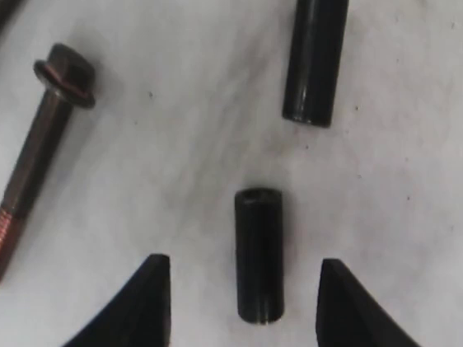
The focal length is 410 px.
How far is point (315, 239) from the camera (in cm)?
15.2
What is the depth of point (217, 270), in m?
0.151
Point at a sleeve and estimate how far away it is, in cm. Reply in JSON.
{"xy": [258, 253], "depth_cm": 13.9}
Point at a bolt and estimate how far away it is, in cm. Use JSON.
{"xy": [35, 162], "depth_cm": 13.3}
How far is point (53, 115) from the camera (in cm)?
12.7
